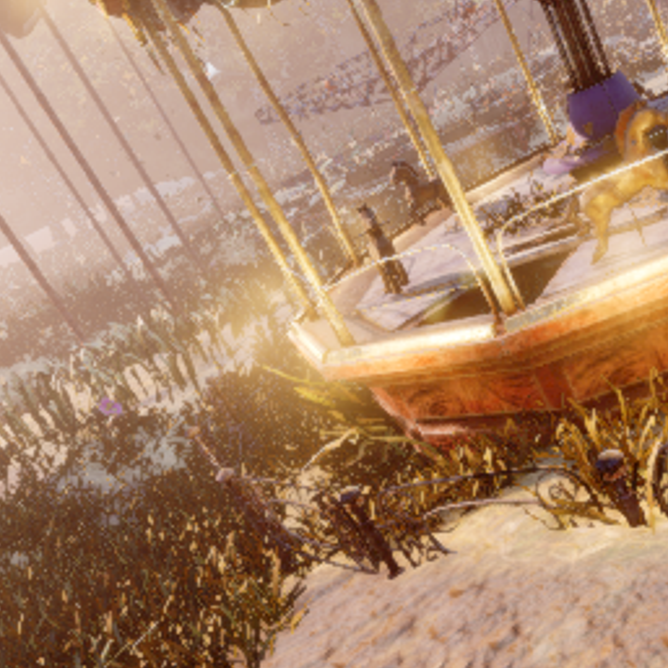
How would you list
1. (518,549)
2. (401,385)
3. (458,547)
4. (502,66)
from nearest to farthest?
(518,549) < (458,547) < (401,385) < (502,66)

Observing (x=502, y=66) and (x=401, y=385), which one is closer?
(x=401, y=385)

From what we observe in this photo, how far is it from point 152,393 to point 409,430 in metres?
9.08

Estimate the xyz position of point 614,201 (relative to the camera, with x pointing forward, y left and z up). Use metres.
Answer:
(6.03, -2.10, 0.98)

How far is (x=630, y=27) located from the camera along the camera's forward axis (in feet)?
156

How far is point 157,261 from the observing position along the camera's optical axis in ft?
122

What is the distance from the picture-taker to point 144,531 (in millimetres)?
9825

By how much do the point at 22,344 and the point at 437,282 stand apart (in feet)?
73.5

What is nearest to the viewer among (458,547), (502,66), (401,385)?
(458,547)

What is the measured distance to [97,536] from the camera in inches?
419

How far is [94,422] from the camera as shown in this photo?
14653 millimetres

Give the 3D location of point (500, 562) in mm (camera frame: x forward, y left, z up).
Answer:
(4622, -965, -1333)

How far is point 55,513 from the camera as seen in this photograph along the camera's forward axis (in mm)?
11315

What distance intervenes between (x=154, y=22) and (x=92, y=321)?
2118cm

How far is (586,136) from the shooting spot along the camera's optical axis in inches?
330

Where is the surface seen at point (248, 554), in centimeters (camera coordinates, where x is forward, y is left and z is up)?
(798, 76, -211)

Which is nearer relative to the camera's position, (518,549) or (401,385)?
(518,549)

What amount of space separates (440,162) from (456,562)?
8.63 ft

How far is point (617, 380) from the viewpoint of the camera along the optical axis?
5.98 m

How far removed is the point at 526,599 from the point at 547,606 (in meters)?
0.21

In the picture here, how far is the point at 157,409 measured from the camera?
13.9m

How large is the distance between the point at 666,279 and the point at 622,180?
1.08 meters
